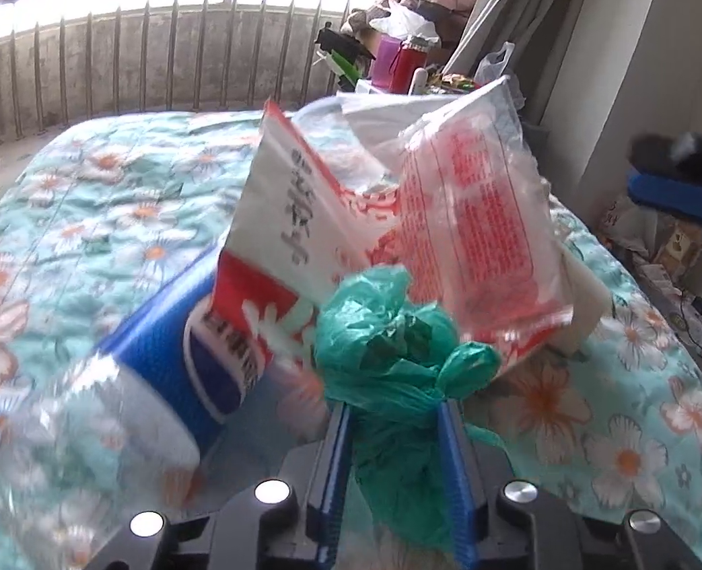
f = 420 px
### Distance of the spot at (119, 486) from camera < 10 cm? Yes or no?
No.

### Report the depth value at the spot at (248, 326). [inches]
5.6 in.

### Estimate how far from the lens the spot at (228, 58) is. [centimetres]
187.5 cm.

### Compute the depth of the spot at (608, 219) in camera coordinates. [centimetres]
134.4 cm.

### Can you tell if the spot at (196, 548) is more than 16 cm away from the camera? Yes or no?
No.

